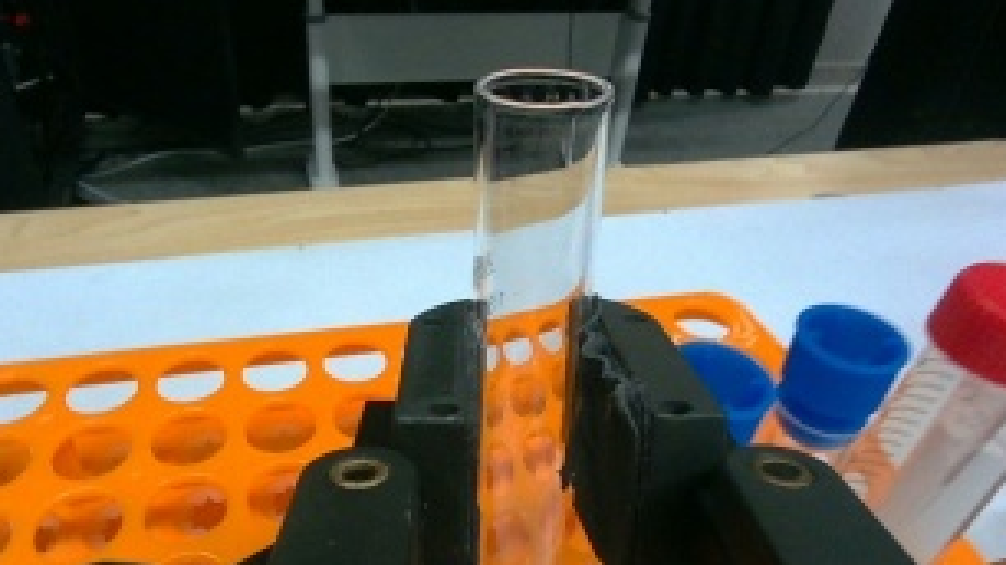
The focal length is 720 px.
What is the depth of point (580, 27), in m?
1.662
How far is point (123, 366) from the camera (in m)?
0.196
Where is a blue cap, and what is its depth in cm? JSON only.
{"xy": [849, 349], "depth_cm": 10.9}
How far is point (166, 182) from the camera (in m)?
1.684
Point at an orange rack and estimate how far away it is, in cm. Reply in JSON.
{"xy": [119, 454], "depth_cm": 17.8}
